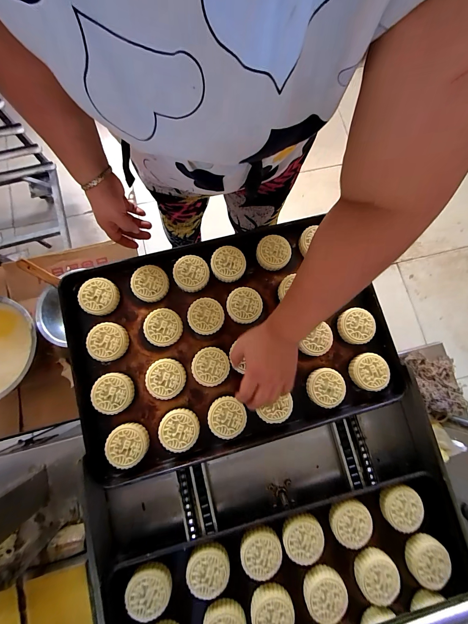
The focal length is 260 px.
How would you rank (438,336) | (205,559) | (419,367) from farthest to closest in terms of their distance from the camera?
(438,336) → (419,367) → (205,559)

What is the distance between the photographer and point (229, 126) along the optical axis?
9.61 inches

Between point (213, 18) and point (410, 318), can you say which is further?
point (410, 318)

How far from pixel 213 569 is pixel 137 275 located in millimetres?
525

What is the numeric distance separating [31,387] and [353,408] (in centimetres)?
70.9

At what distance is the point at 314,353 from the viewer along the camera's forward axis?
19.79 inches

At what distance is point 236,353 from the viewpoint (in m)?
0.431

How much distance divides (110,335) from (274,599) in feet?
1.732

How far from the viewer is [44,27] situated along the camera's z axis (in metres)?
0.191

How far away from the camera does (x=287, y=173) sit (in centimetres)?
56.7

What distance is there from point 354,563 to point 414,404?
0.986 ft

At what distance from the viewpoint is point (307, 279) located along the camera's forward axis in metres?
0.350

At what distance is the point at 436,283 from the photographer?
131.3cm

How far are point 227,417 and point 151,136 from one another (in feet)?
1.413

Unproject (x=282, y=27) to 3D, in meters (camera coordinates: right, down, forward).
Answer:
(0.031, -0.179, 0.164)

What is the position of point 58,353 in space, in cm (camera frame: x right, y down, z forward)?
(-42.5, 10.1, 62.7)

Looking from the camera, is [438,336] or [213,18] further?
[438,336]

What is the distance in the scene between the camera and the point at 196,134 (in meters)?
0.259

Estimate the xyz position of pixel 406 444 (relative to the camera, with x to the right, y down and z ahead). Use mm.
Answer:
(353, 270, 530)

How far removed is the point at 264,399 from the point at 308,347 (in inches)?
6.08

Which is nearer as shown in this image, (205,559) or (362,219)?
(362,219)

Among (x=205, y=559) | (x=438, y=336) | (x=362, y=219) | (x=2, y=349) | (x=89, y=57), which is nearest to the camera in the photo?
(x=89, y=57)

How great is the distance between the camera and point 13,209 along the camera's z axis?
1296mm
